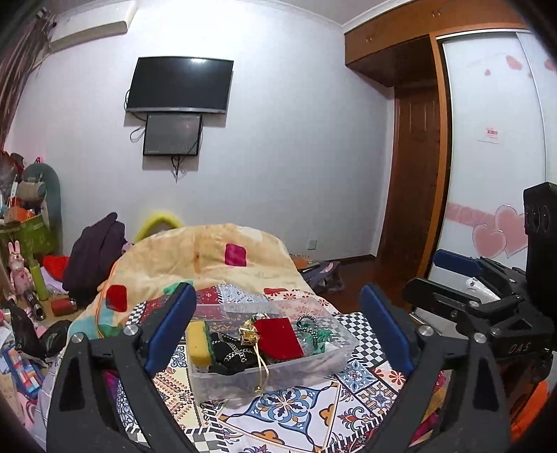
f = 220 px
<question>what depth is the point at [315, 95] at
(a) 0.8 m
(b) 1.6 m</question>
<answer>b</answer>
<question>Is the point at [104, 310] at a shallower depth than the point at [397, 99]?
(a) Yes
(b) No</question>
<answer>a</answer>
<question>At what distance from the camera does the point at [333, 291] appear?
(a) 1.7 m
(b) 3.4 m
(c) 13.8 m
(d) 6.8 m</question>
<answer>a</answer>
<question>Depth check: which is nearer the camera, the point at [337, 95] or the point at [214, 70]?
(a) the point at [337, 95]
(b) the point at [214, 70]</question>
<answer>b</answer>
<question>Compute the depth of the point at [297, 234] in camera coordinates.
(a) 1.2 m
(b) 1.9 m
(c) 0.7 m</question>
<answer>b</answer>
